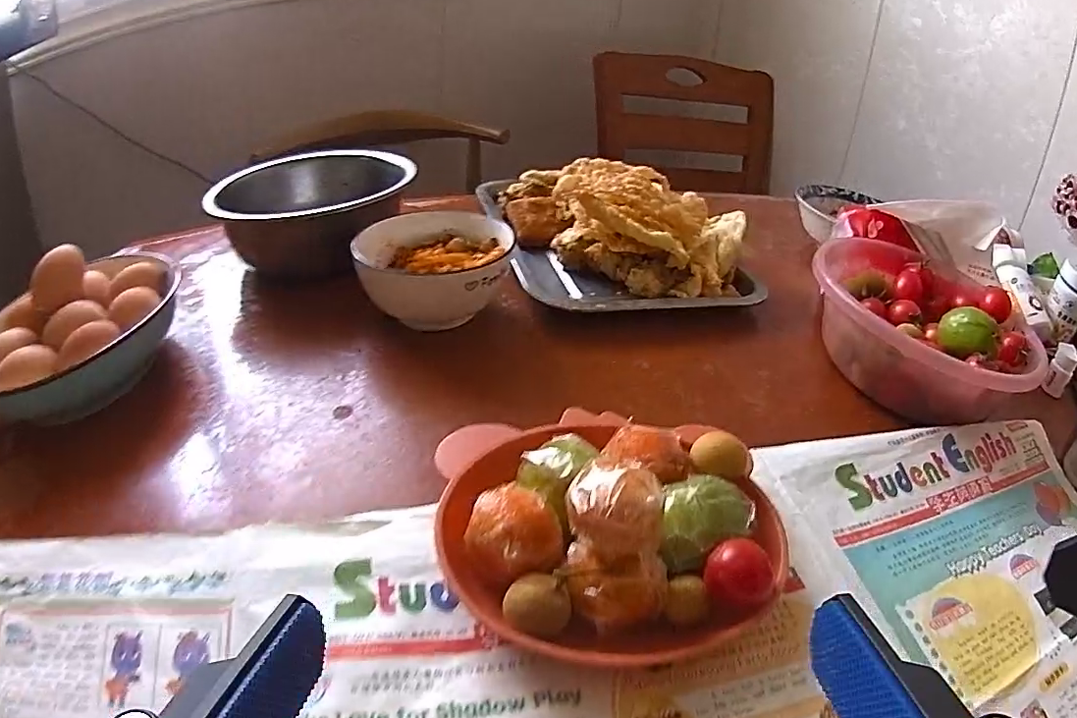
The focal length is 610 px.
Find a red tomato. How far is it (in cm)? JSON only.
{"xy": [736, 573], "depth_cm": 23.3}
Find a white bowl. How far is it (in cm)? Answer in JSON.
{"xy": [430, 302], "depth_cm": 37.9}
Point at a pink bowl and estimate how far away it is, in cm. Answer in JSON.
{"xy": [894, 368], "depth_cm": 36.7}
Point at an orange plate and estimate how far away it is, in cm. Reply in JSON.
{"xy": [638, 647], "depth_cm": 23.5}
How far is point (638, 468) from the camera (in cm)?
23.1
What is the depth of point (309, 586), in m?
0.244
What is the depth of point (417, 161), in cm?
110.3
